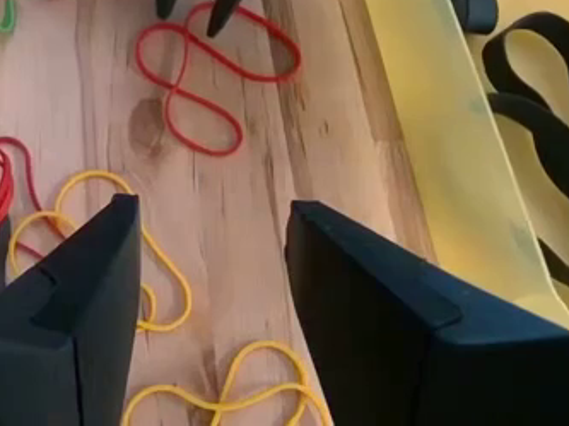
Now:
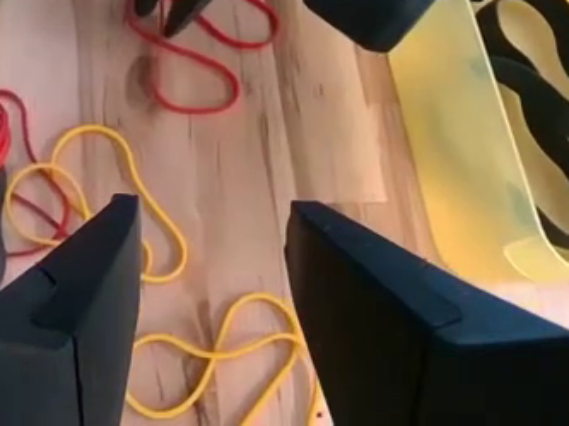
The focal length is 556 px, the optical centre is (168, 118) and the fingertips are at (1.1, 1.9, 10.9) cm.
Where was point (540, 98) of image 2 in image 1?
[554, 136]
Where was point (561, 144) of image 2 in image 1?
out of view
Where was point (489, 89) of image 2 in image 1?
[487, 123]
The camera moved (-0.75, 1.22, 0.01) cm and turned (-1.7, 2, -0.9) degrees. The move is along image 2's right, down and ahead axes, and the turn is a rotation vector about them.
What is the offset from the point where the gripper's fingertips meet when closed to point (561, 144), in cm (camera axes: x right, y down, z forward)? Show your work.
In image 1: out of view, so can't triangulate
Depth ~ 26.3 cm
Right of the camera ~ 18.8 cm
Down from the camera ~ 1.2 cm
From the fingertips = (right, down, depth) - fingertips = (18.8, 1.2, 26.3) - (1.1, 1.9, 10.9) = (17.7, -0.7, 15.4) cm
Is that point where the fingertips would close? no
